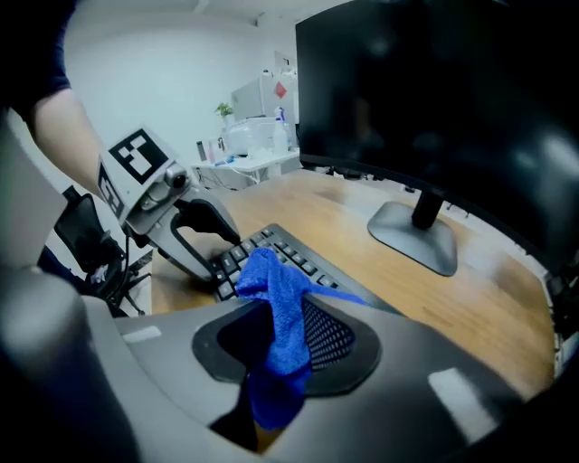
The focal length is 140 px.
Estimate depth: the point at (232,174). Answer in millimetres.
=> 1538
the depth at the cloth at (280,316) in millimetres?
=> 89
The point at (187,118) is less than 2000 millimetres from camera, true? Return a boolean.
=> true
